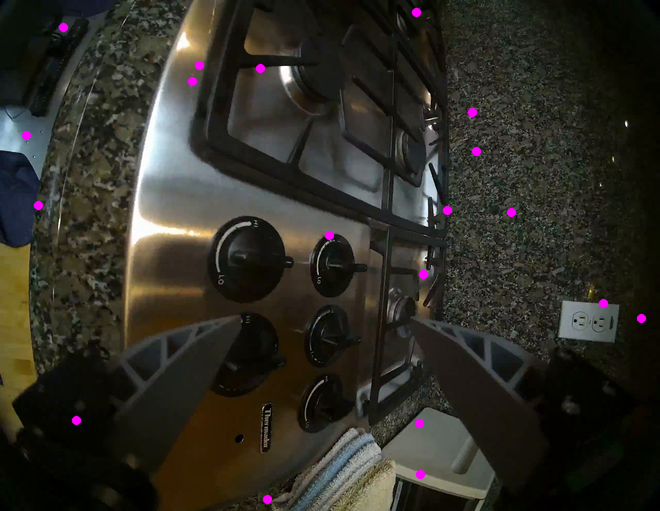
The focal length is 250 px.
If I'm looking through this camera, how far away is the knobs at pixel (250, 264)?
19.1cm
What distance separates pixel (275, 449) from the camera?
21.7cm
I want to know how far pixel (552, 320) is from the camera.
39.7cm
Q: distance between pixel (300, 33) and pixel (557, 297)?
56.6cm
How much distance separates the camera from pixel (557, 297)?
39.5cm
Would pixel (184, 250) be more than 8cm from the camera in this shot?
yes
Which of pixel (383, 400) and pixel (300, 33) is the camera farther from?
pixel (383, 400)
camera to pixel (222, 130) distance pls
15.5cm
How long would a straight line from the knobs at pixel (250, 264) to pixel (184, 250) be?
4.8cm
